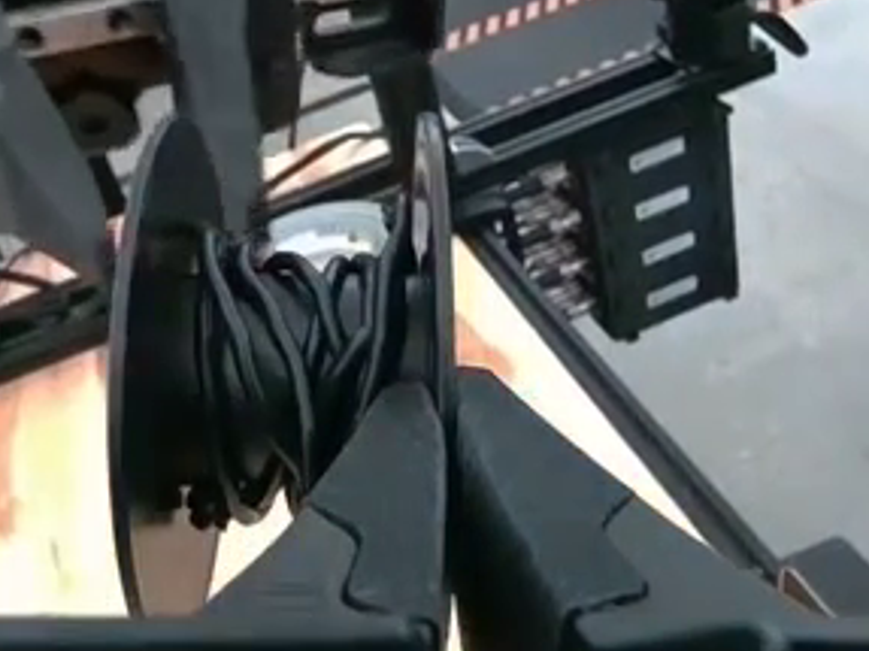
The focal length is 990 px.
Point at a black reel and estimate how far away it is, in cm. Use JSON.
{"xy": [264, 337], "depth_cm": 12.5}
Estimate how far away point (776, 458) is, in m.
1.34
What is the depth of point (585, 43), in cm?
252.0
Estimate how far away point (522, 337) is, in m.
0.58
